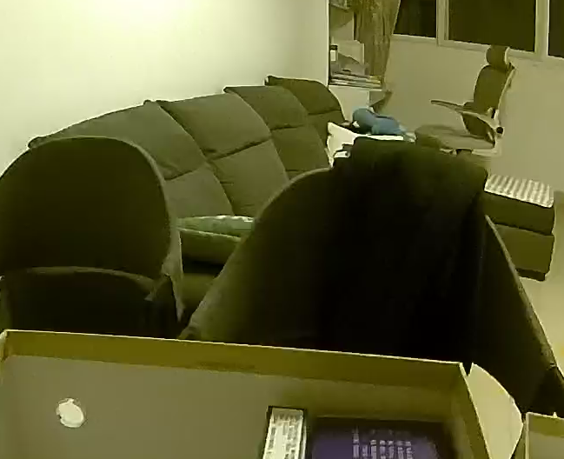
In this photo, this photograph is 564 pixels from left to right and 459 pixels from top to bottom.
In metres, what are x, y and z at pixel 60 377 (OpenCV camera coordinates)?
(-0.120, 0.079, 0.332)

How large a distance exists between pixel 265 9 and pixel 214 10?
66.2 cm

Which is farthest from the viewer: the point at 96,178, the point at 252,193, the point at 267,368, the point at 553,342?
the point at 553,342

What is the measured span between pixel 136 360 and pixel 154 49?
185.5 centimetres

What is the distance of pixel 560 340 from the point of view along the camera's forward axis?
247.3 cm

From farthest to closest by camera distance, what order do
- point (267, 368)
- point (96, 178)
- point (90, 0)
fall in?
point (90, 0), point (96, 178), point (267, 368)

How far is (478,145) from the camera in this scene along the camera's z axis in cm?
413.3

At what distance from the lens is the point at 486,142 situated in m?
4.272

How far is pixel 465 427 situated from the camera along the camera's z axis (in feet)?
0.937

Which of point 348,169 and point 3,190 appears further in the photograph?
point 3,190

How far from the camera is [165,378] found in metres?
0.328

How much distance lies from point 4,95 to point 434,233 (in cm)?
98.4

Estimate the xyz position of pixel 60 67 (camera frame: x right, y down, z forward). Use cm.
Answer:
(-53.3, -42.9, 154.2)

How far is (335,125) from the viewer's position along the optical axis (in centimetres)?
337.2

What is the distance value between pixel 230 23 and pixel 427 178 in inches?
77.76

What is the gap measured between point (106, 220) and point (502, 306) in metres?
0.740

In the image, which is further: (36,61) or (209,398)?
(36,61)

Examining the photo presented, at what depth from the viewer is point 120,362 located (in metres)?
0.328

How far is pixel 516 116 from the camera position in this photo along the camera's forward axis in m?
4.656

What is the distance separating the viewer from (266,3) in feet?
10.004

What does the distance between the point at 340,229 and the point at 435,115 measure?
4.008 meters

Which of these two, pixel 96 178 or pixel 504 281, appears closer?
pixel 504 281

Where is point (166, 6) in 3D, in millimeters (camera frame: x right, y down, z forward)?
(-354, -767, 2088)
